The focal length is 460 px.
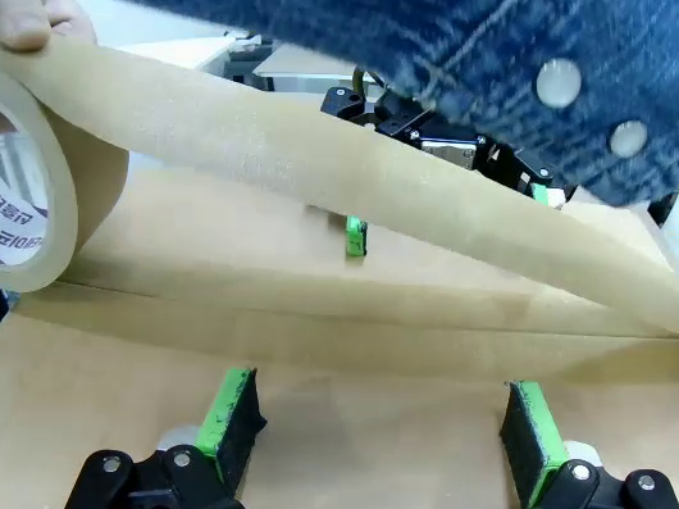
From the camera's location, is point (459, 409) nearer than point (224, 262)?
Yes

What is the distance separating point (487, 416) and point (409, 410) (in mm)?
28

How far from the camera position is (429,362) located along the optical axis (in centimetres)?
16.7

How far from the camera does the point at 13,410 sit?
14.1 cm

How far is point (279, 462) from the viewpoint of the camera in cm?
13.6

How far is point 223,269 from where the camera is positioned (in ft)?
0.681

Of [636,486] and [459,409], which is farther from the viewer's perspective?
[459,409]

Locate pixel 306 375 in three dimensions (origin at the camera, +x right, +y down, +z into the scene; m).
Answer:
(-0.012, 0.043, 0.162)

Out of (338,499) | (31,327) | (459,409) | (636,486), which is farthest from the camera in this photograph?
(31,327)

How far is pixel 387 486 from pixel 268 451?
39 millimetres

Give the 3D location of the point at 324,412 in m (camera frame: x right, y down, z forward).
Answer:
(-0.005, 0.053, 0.149)

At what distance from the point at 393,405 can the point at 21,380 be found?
0.493 ft

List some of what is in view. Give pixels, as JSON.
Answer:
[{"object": "tape roll", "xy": [13, 203]}, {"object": "fresh tape strip", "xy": [397, 164]}]

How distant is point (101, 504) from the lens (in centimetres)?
7.8

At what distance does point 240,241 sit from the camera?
0.740 feet

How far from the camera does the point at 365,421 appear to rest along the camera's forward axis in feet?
0.481

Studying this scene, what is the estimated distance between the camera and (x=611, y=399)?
151mm

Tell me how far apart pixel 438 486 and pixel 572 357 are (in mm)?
80
